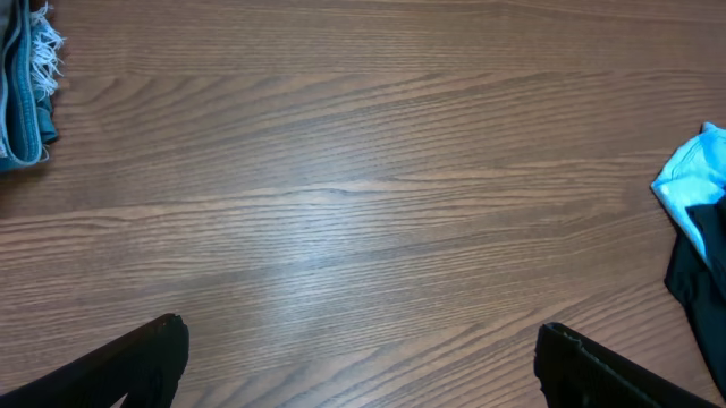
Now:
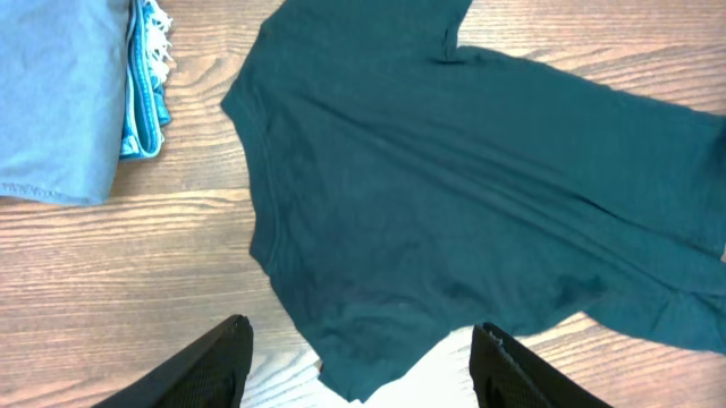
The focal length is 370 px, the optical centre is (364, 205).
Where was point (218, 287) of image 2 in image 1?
[106, 318]
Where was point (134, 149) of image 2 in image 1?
[1, 152]
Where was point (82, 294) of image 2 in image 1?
out of view
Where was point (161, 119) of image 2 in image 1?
[45, 133]
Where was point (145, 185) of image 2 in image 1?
[21, 206]
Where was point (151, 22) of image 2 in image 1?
[40, 39]
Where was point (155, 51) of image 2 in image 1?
[44, 67]
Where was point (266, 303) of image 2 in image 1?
hidden
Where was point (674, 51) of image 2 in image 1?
[543, 78]
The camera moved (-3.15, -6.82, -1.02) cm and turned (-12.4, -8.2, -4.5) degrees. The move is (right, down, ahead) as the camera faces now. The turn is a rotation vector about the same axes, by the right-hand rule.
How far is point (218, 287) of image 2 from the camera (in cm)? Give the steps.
In image 1: (106, 318)
Lens distortion: small
Corrected for the turn = (106, 318) rotated by (12.4, 8.2, 4.5) degrees = (181, 213)
Shift in y = 213 − 287 = -74 px
Pixels from centre = 213 − 205 = 8 px
Depth = (focal length × move down − pixels from centre × move ahead) ÷ shift = (370 × (-6.82) − 8 × (-1.02)) ÷ (-74) = (-2523.4 − (-8.16)) ÷ (-74) = -2515.24 ÷ (-74) = 34.0 cm
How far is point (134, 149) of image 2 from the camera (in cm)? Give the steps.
In image 1: (1, 152)
Lens distortion: small
Corrected for the turn = (1, 152) rotated by (12.4, 8.2, 4.5) degrees = (83, 53)
Shift in y = 53 − 149 = -96 px
Pixels from centre = 53 − 205 = -152 px
Depth = (focal length × move down − pixels from centre × move ahead) ÷ shift = (370 × (-6.82) − (-152) × (-1.02)) ÷ (-96) = (-2523.4 − 155.04) ÷ (-96) = -2678.44 ÷ (-96) = 27.9 cm
